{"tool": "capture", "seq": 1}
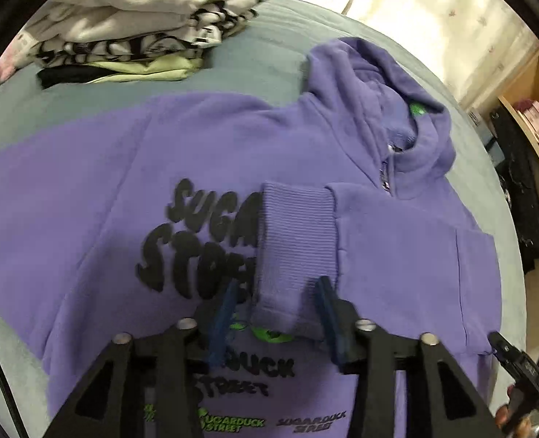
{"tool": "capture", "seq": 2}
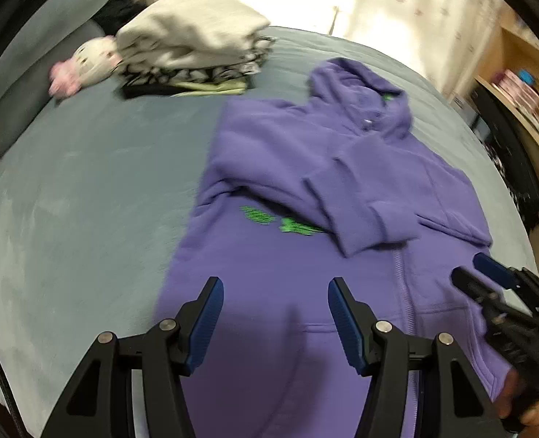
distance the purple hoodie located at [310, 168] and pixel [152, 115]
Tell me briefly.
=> Roughly 28 cm in a straight line.
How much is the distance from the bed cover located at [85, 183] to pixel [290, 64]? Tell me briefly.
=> roughly 53 cm
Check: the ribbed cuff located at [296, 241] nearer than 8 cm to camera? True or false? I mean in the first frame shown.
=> False.
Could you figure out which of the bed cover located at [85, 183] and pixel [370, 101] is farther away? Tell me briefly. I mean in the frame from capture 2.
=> It's pixel [370, 101].
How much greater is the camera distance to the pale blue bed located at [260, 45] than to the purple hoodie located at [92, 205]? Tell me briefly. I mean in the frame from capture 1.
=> It's 15 cm farther away.
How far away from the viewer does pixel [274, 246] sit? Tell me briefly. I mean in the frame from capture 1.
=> Around 12 cm.
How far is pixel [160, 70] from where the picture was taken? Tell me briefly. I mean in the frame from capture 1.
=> It's roughly 18 cm from the lens.
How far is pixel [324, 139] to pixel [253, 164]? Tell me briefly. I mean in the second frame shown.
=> Just about 12 cm.
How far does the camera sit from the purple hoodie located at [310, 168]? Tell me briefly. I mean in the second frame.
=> 24 cm.
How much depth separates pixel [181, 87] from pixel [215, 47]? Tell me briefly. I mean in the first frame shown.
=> Looks like 5 cm.
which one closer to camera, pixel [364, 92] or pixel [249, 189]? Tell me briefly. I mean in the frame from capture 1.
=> Pixel [249, 189] is nearer the lens.
